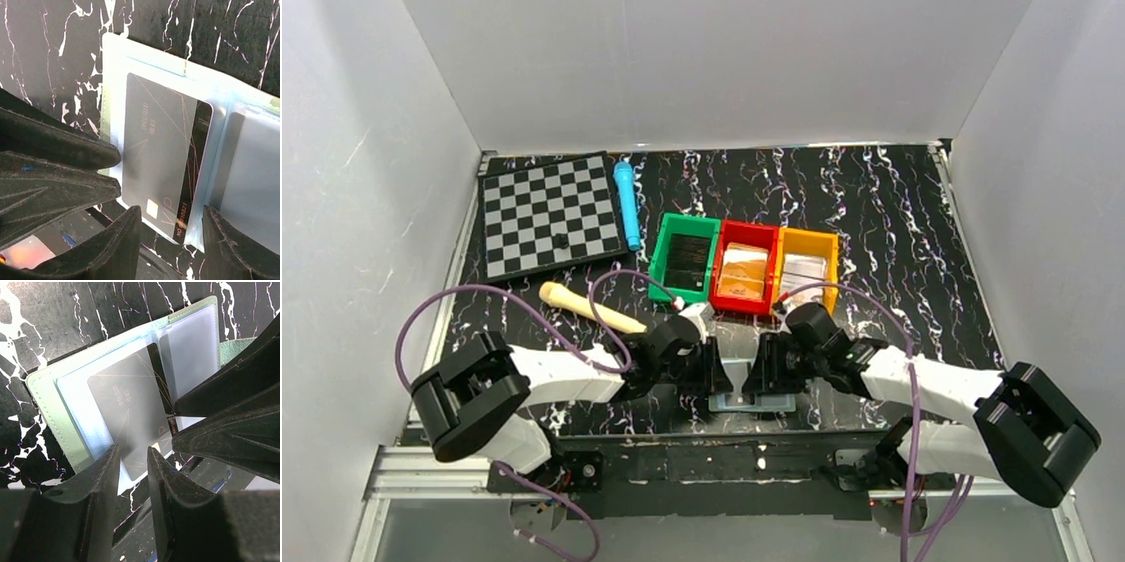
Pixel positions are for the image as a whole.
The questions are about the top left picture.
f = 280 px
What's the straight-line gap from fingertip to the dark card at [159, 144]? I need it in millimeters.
The gap is 37 mm.
